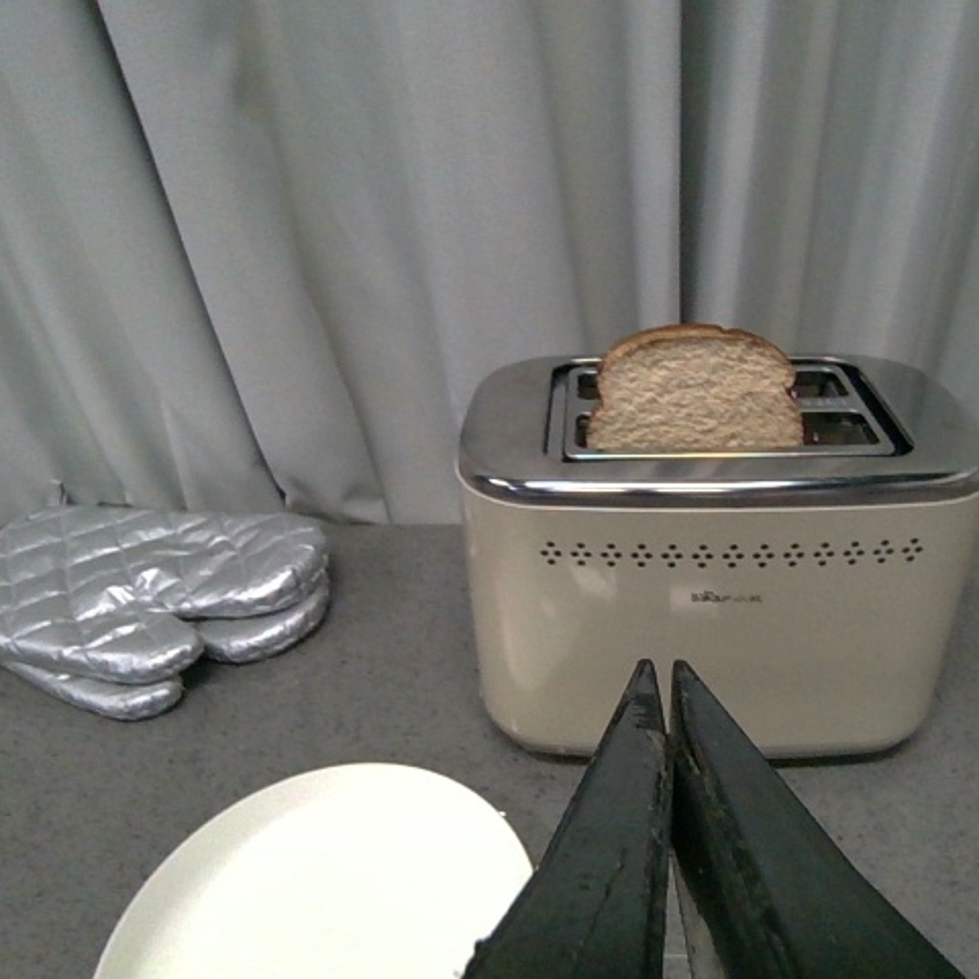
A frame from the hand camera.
width of the bread in scene: 0.058 m
the bread long side: 0.087 m
the bread camera distance: 0.366 m
distance from camera to the plate: 0.388 m
